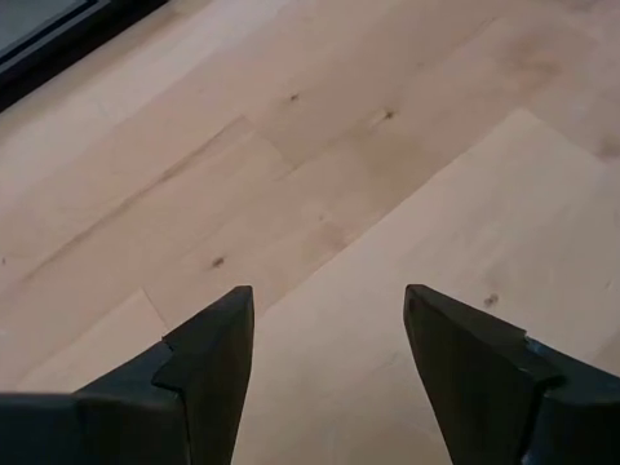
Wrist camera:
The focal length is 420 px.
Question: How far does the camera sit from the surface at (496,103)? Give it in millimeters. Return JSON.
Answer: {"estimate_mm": 210}

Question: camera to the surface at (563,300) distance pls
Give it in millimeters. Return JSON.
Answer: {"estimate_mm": 169}

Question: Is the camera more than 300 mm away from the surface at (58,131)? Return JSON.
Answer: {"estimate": false}

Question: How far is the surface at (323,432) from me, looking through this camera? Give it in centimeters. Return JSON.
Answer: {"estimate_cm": 15.9}

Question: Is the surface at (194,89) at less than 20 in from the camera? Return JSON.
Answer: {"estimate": true}

